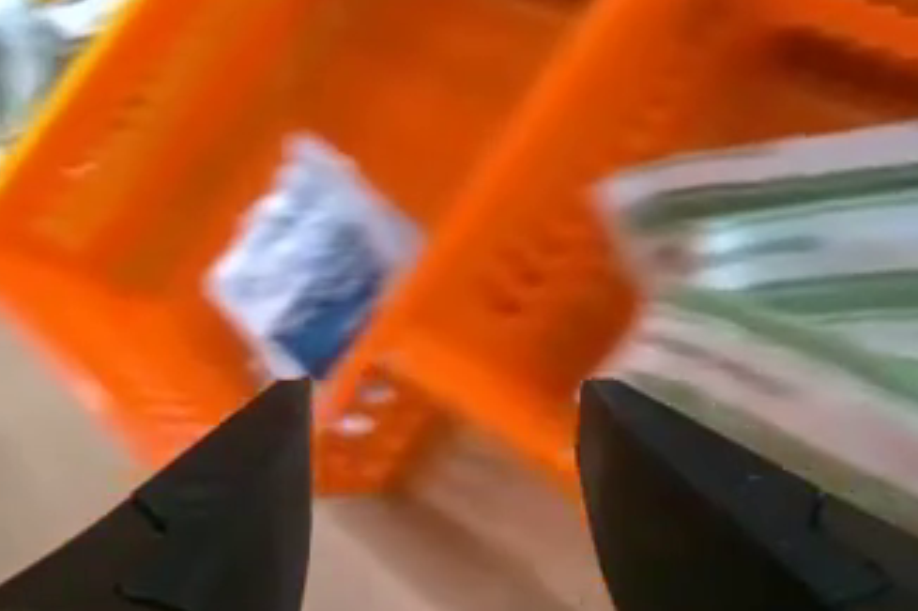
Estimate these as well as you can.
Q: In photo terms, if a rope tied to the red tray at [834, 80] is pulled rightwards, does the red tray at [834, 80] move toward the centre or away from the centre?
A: Away from the centre
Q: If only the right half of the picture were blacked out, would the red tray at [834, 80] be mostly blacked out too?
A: Yes
